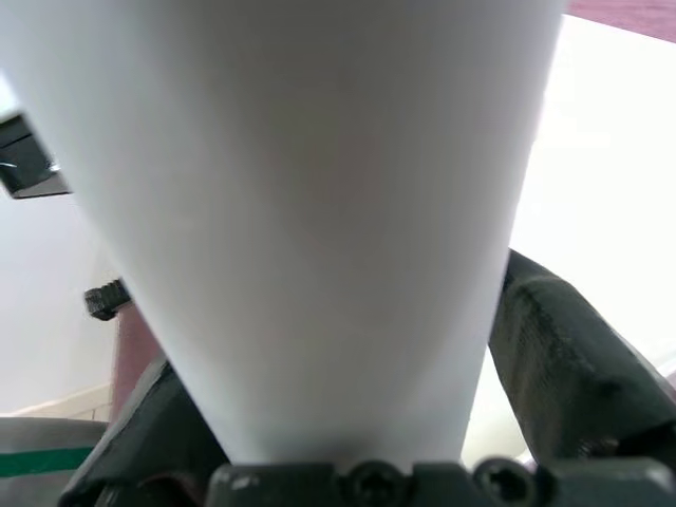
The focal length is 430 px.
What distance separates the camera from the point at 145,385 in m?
0.072

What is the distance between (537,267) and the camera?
7.6cm

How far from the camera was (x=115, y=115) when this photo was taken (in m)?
0.047

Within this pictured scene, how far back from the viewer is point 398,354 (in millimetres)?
63

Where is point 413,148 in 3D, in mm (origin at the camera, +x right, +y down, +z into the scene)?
(8, -10, 47)

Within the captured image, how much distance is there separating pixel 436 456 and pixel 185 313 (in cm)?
4.9

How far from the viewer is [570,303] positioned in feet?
0.217

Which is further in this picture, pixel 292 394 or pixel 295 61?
pixel 292 394

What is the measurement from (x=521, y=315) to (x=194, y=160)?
5.5 centimetres

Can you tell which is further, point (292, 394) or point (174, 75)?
point (292, 394)

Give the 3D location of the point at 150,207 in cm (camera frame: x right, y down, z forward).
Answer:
(-2.3, -0.3, 5.2)

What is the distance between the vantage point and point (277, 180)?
0.158 ft

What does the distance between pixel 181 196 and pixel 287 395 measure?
35mm

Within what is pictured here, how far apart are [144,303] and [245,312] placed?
1.9 cm

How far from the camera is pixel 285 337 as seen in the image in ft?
0.197

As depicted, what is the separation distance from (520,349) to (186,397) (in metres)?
0.056

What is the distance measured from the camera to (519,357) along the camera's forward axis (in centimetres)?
7.0

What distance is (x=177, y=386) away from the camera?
0.071m

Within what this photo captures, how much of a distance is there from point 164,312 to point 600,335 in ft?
0.212

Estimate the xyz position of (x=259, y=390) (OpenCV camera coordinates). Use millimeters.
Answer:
(-13, 24, 66)
